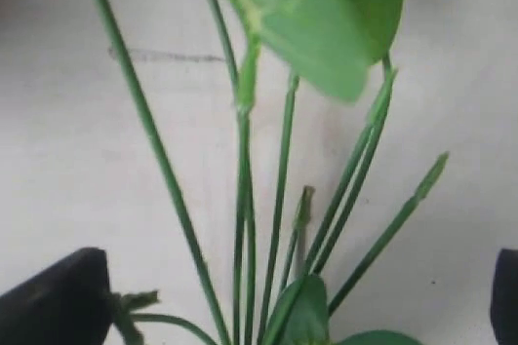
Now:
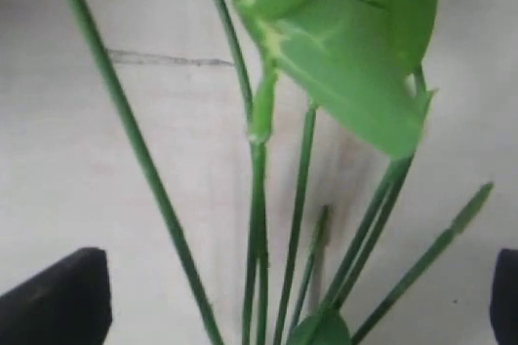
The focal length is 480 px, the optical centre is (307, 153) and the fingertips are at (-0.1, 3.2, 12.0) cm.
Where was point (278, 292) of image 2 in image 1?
[264, 268]
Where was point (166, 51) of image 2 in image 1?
[167, 48]
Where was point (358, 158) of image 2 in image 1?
[335, 146]
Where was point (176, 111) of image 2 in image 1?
[175, 103]
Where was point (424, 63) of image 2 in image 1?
[393, 50]
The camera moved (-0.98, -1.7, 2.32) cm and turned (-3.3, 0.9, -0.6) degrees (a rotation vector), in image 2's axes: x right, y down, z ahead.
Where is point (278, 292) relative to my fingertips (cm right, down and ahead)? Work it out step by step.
Same point in image 1: (264, 268)
Lens distortion: small
With the camera's turn undone = (264, 268) rotated by (3.3, -0.9, 0.6) degrees = (256, 239)
Parallax in y = 239 − 292 = -53 px
Pixels from centre = 239 − 153 = 86 px
Depth = (focal length × move down − pixels from centre × move ahead) ÷ parallax = (480 × (-1.7) − 86 × 2.32) ÷ (-53) = (-816 − 199.52) ÷ (-53) = -1015.52 ÷ (-53) = 19.2 cm
Right of the camera = (x − centre x) × depth ÷ focal length = (278 − 307) × 19.2 ÷ 480 = -1.2 cm
Down from the camera = (y − centre y) × depth ÷ focal length = (292 − 153) × 19.2 ÷ 480 = 5.6 cm
Offset = (right, down, depth) − fingertips = (-1.2, 5.6, 19.2) − (-0.1, 3.2, 12.0) = (-1.1, 2.4, 7.2) cm
Would closing now pinch that exact spot? no
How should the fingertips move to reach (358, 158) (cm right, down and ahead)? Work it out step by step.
Same point in image 1: (335, 146)
Lens distortion: small
With the camera's turn undone = (335, 146) rotated by (3.3, -0.9, 0.6) degrees = (328, 119)
Parallax in y = 119 − 158 = -39 px
Pixels from centre = 119 − 153 = -34 px
Depth = (focal length × move down − pixels from centre × move ahead) ÷ parallax = (480 × (-1.7) − (-34) × 2.32) ÷ (-39) = (-816 − (-78.88)) ÷ (-39) = -737.12 ÷ (-39) = 18.9 cm
Right of the camera = (x − centre x) × depth ÷ focal length = (358 − 307) × 18.9 ÷ 480 = 2.0 cm
Down from the camera = (y − centre y) × depth ÷ focal length = (158 − 153) × 18.9 ÷ 480 = 0.2 cm
Offset = (right, down, depth) − fingertips = (2.0, 0.2, 18.9) − (-0.1, 3.2, 12.0) = (2.1, -3.0, 6.9) cm
Would closing now pinch that exact spot? no
